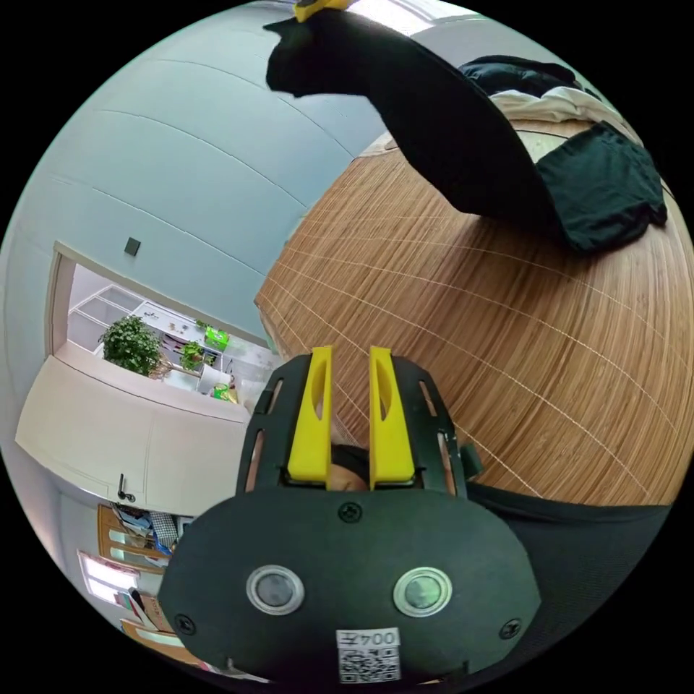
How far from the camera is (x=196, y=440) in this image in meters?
1.539

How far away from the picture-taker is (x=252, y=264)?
1468 millimetres

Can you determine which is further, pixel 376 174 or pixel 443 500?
pixel 376 174

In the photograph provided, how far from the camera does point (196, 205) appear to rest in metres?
0.994

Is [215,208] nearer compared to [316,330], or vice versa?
[316,330]

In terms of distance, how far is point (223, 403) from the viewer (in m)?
2.276

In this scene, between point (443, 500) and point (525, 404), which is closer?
point (443, 500)

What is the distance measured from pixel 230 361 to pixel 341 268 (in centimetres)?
384.1

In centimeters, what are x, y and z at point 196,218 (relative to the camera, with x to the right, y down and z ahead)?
(-114.3, -97.6, 104.6)

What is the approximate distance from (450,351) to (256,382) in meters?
2.747

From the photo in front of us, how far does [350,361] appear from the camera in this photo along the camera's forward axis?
388 millimetres

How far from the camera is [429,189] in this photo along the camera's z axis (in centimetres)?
40.1

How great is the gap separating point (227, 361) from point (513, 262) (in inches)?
175.37

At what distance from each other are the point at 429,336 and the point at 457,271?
0.121 meters

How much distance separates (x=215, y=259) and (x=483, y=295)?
1740 mm

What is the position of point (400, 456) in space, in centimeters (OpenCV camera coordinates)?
(1.7, 3.8, 6.7)

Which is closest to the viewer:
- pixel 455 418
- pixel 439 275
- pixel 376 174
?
pixel 455 418

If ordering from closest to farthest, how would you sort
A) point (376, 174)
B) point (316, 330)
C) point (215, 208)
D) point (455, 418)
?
point (455, 418)
point (316, 330)
point (376, 174)
point (215, 208)

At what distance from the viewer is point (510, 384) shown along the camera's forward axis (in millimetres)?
199

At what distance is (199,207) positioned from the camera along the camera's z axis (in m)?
1.010

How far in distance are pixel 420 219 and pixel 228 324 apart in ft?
5.636

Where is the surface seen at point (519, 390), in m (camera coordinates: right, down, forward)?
(0.196, 0.045, 0.189)

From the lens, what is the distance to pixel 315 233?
2.499 feet
